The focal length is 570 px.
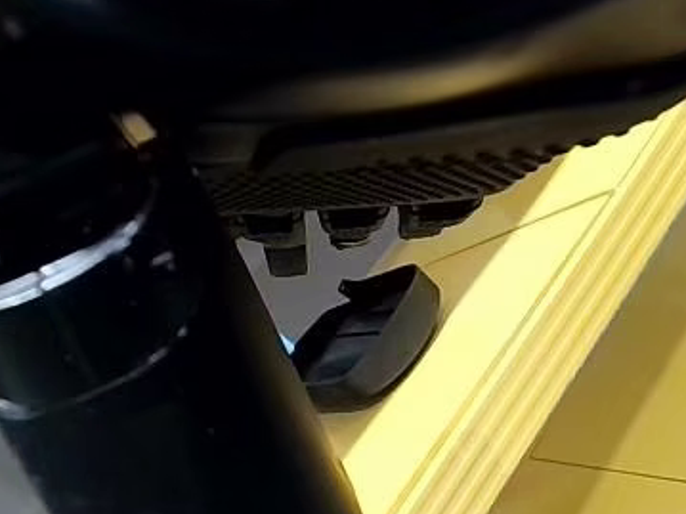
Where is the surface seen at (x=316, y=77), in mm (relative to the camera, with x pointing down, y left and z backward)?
(-16, 3, -56)

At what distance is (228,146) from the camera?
6.3 cm

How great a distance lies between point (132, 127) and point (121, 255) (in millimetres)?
13

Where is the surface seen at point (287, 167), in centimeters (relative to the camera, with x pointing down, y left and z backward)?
(-1.0, 0.7, -6.9)

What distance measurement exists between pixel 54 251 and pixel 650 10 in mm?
61

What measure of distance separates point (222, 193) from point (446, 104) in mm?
29

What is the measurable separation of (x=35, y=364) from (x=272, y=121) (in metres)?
0.034

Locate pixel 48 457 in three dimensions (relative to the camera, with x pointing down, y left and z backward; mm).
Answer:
(22, 32, -58)

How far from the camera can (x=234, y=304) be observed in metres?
0.064

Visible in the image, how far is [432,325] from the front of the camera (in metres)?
0.481

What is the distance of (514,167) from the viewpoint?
0.250 ft

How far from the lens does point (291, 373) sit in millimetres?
72

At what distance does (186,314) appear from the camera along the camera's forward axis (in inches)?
2.34

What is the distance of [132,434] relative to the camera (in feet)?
0.190

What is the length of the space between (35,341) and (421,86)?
45 millimetres

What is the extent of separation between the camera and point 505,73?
6.0 centimetres

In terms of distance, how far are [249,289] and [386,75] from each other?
0.027m

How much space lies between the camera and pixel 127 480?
0.191ft
